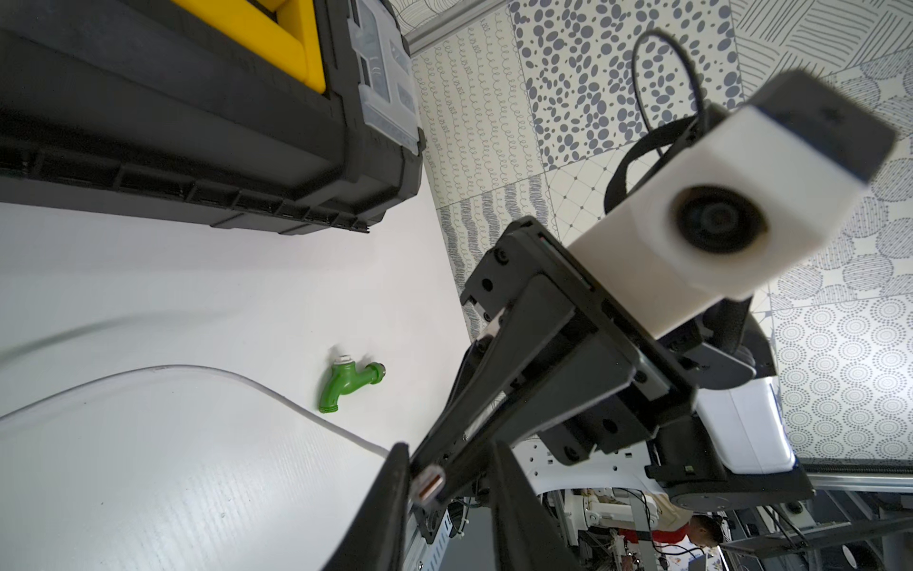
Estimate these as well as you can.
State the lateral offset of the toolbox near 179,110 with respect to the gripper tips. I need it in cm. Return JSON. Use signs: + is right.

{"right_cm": -11.7}

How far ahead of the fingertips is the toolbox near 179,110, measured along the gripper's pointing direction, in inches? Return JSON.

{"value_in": 3.6}

